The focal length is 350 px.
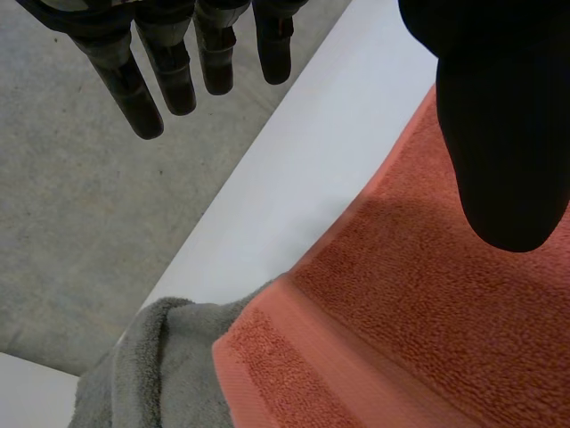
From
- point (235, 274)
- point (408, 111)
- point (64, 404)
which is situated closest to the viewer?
point (408, 111)

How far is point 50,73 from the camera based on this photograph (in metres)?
0.494

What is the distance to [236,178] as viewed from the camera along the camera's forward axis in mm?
586

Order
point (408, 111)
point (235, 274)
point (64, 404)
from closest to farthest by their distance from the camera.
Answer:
1. point (408, 111)
2. point (235, 274)
3. point (64, 404)

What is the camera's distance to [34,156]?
505mm

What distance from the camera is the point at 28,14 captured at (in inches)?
18.63

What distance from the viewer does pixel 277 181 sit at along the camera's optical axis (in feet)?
1.431

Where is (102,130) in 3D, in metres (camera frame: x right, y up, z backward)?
(-0.282, 0.133, -0.534)

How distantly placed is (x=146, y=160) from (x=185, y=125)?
0.284ft

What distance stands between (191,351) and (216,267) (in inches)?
6.53

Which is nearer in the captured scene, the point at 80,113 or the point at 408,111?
the point at 408,111

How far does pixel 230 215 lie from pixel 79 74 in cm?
30.4

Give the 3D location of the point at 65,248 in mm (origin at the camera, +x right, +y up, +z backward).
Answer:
(-345, -49, -544)

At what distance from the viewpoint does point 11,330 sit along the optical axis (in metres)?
0.534

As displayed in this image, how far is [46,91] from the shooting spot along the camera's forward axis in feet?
1.628

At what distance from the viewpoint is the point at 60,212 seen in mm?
531

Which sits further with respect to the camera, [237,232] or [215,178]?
[215,178]

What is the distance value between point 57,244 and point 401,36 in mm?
564

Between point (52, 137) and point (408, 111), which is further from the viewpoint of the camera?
point (52, 137)

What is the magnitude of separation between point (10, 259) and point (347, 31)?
63.0 centimetres

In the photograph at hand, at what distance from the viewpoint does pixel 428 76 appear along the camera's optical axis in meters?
0.305

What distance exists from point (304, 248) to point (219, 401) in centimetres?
13.9

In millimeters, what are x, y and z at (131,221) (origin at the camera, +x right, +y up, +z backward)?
(-256, -8, -577)
